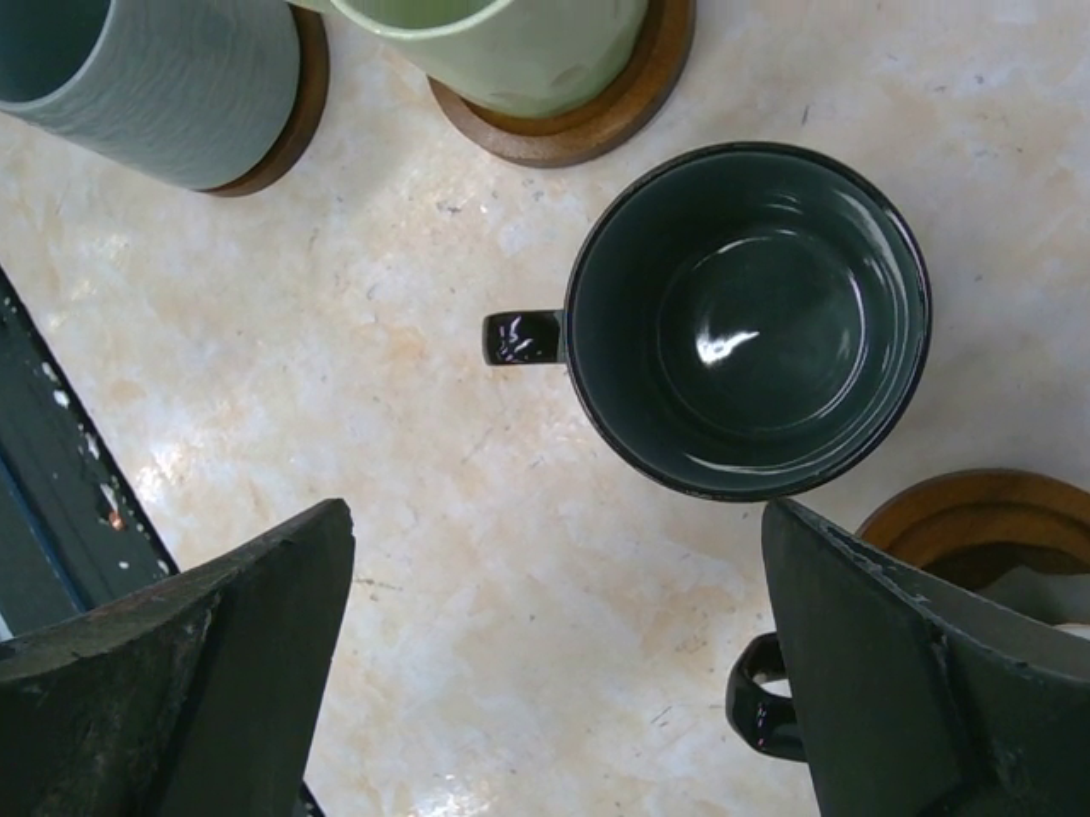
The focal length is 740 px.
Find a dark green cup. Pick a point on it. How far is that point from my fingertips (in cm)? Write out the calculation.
Where the fingertips would meet: pixel (556, 515), depth ≈ 14.9 cm
Dark green cup: pixel (738, 336), depth ≈ 26.4 cm
Forward = object depth − fingertip depth = 26.4 − 14.9 = 11.5 cm
Right of the fingertips ≈ 6.2 cm
Down from the fingertips ≈ -4.8 cm
Distance = √(forward² + right² + down²) = √(11.5² + 6.2² + (-4.8)²) = 13.9 cm
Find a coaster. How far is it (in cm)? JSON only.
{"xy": [980, 523], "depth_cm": 24.7}
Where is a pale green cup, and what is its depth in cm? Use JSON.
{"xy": [528, 55], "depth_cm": 22.3}
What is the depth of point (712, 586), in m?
0.288
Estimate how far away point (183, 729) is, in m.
0.081
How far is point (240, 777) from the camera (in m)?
0.096
